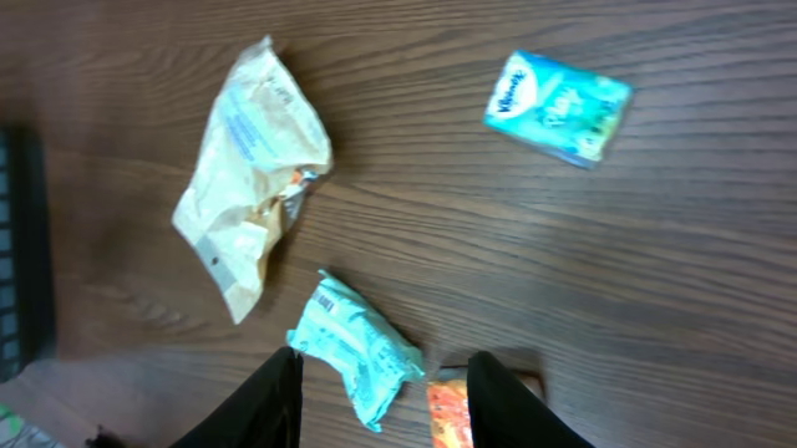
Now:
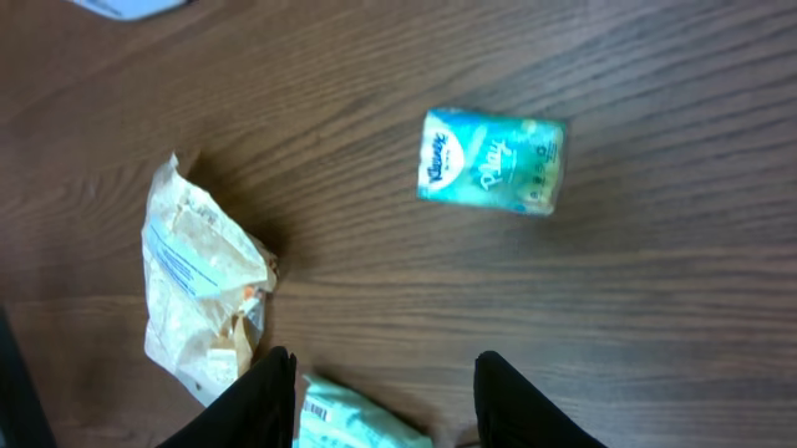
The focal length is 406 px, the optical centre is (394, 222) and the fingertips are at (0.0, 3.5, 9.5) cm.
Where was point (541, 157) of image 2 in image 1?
[604, 110]
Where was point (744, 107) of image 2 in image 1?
[792, 112]
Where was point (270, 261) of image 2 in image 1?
[331, 150]
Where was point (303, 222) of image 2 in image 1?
[363, 130]
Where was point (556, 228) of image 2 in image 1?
[594, 185]
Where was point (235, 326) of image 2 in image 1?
[273, 208]
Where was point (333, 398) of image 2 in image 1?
[342, 295]
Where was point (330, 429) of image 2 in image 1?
[331, 322]
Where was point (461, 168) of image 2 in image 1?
[530, 105]
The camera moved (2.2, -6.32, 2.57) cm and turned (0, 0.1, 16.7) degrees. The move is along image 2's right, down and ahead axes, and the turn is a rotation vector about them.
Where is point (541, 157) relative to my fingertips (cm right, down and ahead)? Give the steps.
Same point in image 1: (604, 110)
Lens distortion: small
Corrected for the turn = (604, 110) rotated by (0, -0.1, -16.7) degrees = (562, 55)
Parallax in y = 55 − 157 = -102 px
Pixels from centre = 55 − 222 = -167 px
Depth = (focal length × move down − pixels from centre × move ahead) ÷ parallax = (406 × (-6.32) − (-167) × 2.57) ÷ (-102) = (-2565.92 − (-429.19)) ÷ (-102) = -2136.73 ÷ (-102) = 20.9 cm
Right of the camera = (x − centre x) × depth ÷ focal length = (541 − 394) × 20.9 ÷ 406 = 7.6 cm
Down from the camera = (y − centre y) × depth ÷ focal length = (157 − 222) × 20.9 ÷ 406 = -3.3 cm
From the fingertips = (right, down, depth) − fingertips = (7.6, -3.3, 20.9) − (0.0, 3.5, 9.5) = (7.6, -6.8, 11.4) cm
Between the fingers? no
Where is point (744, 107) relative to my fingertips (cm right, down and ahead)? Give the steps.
Same point in image 1: (792, 112)
Lens distortion: small
Corrected for the turn = (792, 112) rotated by (0, -0.1, -16.7) degrees = (742, 3)
Parallax in y = 3 − 107 = -104 px
Pixels from centre = 3 − 222 = -219 px
Depth = (focal length × move down − pixels from centre × move ahead) ÷ parallax = (406 × (-6.32) − (-219) × 2.57) ÷ (-104) = (-2565.92 − (-562.83)) ÷ (-104) = -2003.09 ÷ (-104) = 19.3 cm
Right of the camera ≈ 16.8 cm
Down from the camera ≈ -5.5 cm
From the fingertips = (right, down, depth) − fingertips = (16.8, -5.5, 19.3) − (0.0, 3.5, 9.5) = (16.8, -9.0, 9.8) cm
Between the fingers? no
